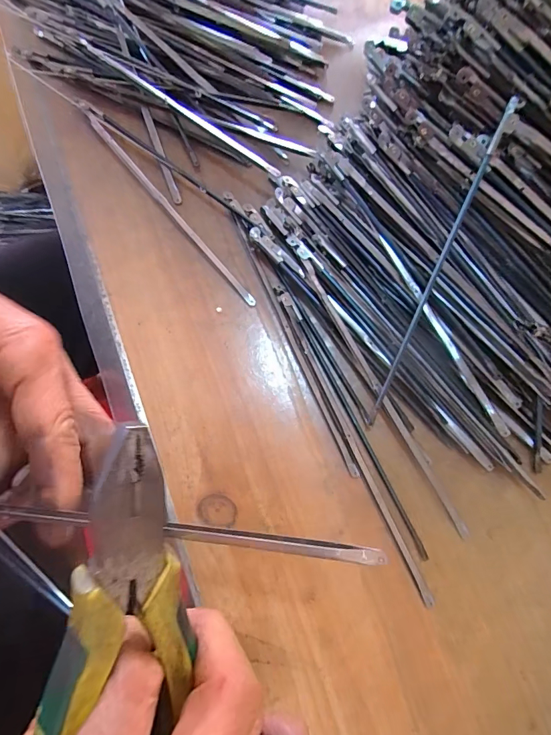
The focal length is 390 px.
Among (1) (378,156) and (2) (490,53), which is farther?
(1) (378,156)

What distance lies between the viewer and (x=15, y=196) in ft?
2.683

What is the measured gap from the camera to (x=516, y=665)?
19.4 centimetres

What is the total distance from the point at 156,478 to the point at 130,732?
68 millimetres

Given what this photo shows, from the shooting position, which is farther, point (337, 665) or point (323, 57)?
point (323, 57)

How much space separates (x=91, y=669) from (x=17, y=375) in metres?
0.109

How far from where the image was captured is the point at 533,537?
210mm

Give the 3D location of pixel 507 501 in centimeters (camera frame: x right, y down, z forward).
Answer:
(12.7, 7.3, 21.5)

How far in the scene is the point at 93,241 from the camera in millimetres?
250

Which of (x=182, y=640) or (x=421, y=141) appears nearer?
(x=182, y=640)

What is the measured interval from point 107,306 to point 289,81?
0.208m

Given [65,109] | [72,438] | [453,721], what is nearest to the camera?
[72,438]

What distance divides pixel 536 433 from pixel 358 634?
0.470 ft

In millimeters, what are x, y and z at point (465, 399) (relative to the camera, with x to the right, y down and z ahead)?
(106, 18, 221)

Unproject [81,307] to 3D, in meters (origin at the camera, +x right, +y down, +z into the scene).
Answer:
(-0.115, -0.036, 0.234)

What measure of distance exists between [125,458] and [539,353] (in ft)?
0.663

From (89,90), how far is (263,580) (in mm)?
335

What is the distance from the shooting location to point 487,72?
7.25 inches

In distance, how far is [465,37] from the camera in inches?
7.11

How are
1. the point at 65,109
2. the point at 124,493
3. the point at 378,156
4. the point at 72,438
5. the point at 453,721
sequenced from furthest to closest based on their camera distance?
1. the point at 65,109
2. the point at 378,156
3. the point at 453,721
4. the point at 72,438
5. the point at 124,493

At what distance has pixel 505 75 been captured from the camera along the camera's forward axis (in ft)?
0.596

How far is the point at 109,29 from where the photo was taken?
0.284m

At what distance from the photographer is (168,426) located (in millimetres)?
221
